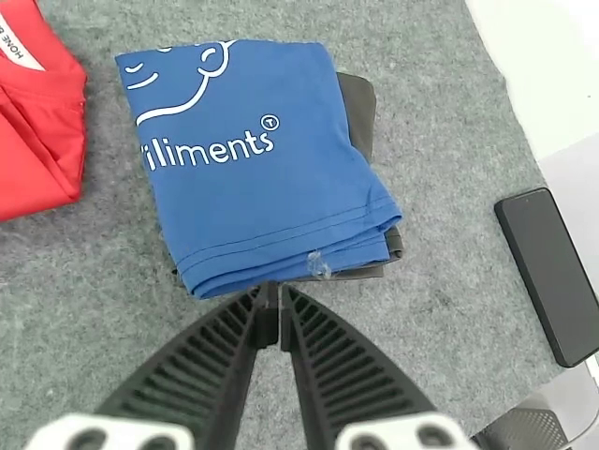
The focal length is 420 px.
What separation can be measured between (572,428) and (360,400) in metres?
0.927

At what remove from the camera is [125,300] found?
0.250 m

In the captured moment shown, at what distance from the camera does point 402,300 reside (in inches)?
13.25

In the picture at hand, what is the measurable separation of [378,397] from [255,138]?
0.222m

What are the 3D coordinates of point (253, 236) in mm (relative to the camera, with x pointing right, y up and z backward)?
(-33, -7, -248)

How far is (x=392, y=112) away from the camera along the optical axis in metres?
0.390

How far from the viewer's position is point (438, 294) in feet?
1.159

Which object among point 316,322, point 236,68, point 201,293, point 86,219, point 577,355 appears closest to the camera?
point 316,322

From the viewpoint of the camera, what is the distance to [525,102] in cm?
47.9

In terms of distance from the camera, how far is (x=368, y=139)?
0.323 m

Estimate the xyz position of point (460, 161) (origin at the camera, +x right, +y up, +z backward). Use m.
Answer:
(0.148, 0.062, -0.411)

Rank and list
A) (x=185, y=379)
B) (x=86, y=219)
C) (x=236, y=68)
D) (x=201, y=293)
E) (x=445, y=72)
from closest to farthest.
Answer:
(x=185, y=379)
(x=201, y=293)
(x=86, y=219)
(x=236, y=68)
(x=445, y=72)

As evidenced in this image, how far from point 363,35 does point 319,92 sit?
0.136 m

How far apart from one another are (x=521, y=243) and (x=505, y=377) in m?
0.125

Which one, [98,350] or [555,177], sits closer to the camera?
[98,350]

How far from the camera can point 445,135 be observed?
0.413 metres

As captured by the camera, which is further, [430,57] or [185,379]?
[430,57]

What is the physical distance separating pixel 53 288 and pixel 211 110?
0.142 metres

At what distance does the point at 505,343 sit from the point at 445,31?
32.6 centimetres

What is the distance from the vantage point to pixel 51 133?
236mm

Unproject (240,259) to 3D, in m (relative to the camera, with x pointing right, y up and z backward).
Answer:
(-0.039, -0.019, -0.237)

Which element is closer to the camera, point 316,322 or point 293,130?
point 316,322

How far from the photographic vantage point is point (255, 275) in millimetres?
241
